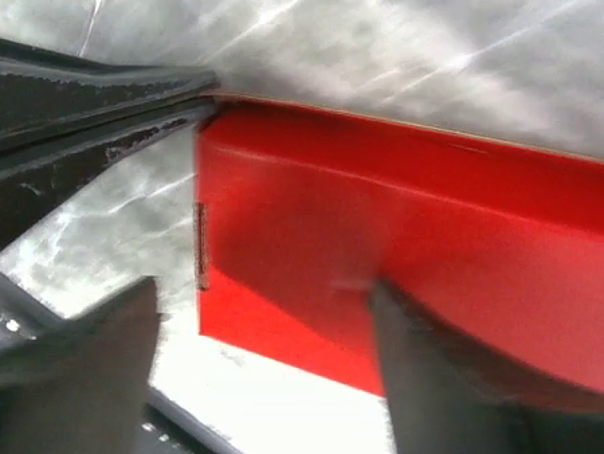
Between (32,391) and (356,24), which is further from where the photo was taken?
(356,24)

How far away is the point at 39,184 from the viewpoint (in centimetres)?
10.0

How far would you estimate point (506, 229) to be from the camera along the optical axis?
0.12 m

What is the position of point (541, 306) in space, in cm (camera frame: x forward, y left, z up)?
(13.1, -5.9, -2.0)

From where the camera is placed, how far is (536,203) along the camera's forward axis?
0.13 metres

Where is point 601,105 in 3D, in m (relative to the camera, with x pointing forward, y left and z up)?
(0.131, -0.073, 0.030)

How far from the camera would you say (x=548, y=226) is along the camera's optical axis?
121mm

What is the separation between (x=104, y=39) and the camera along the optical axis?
0.545 ft

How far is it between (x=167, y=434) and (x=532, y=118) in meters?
0.24

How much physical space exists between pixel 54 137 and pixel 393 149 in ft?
0.27

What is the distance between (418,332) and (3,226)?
3.15 inches

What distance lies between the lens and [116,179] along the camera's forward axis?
0.20m

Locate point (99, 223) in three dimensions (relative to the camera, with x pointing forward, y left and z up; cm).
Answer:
(21.2, 8.2, 0.1)

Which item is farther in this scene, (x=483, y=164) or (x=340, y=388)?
(x=340, y=388)

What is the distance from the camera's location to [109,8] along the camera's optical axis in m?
0.16

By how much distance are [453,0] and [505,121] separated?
1.33 inches

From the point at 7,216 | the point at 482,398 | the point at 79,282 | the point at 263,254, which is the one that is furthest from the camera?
the point at 79,282

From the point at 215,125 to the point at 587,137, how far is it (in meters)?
0.10

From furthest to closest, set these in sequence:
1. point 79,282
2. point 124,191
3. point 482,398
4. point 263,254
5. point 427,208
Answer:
point 79,282 → point 124,191 → point 263,254 → point 427,208 → point 482,398

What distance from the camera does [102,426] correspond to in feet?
0.34

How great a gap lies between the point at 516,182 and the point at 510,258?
1.9 centimetres

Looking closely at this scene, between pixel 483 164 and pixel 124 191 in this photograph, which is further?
pixel 124 191

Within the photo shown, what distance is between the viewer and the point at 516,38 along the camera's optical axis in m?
0.13
